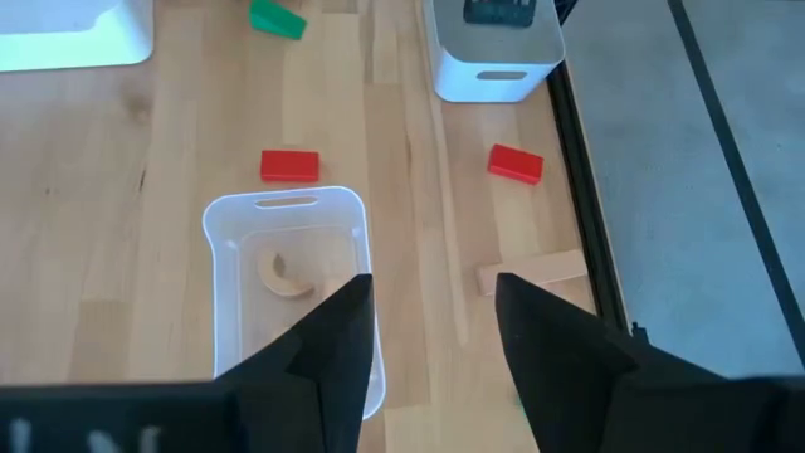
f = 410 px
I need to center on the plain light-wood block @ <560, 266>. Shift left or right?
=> right
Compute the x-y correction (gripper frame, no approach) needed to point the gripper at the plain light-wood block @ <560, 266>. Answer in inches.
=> 6.4 right and 5.7 down
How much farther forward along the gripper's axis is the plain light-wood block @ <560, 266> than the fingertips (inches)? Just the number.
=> 12.1
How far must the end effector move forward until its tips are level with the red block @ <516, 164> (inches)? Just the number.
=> 14.8
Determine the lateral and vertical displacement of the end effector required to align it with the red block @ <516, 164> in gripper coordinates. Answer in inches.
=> 4.8 right and 1.9 down
